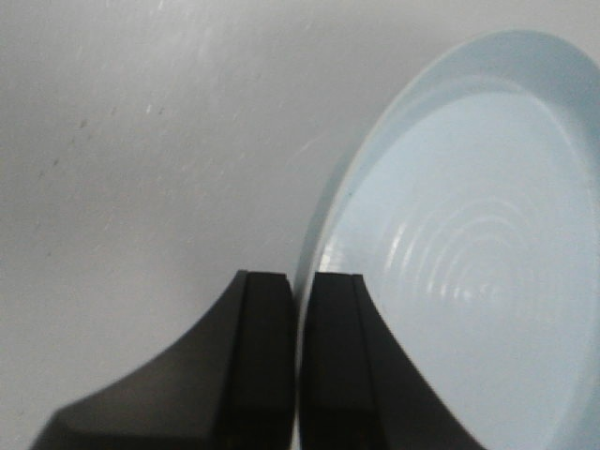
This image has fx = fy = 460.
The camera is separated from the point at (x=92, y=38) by 19 cm.
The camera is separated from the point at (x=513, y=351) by 19 cm.
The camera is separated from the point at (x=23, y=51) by 19 cm.
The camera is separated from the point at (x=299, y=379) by 9 cm.
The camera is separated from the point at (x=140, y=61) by 19 cm.
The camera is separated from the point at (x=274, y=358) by 8 cm.
